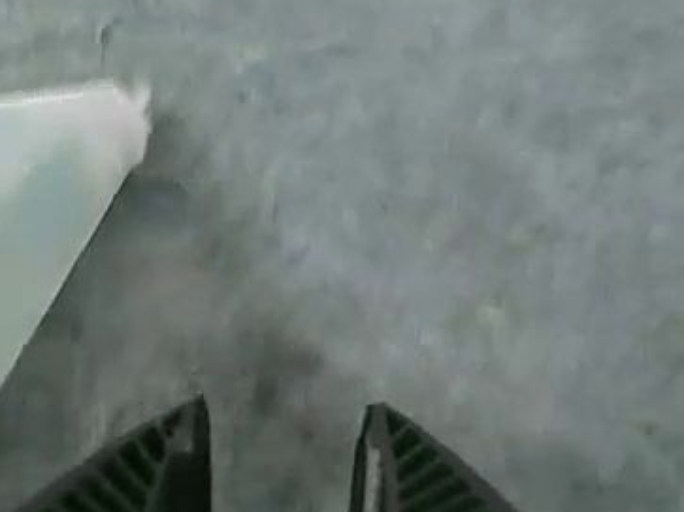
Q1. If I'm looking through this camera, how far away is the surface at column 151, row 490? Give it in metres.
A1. 0.106 m.

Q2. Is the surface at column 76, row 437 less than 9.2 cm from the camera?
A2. No.

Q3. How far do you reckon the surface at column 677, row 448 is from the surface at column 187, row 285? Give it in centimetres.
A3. 13.9 cm.

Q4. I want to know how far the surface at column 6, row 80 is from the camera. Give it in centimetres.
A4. 26.4 cm.

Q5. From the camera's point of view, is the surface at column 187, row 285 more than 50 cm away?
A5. No.

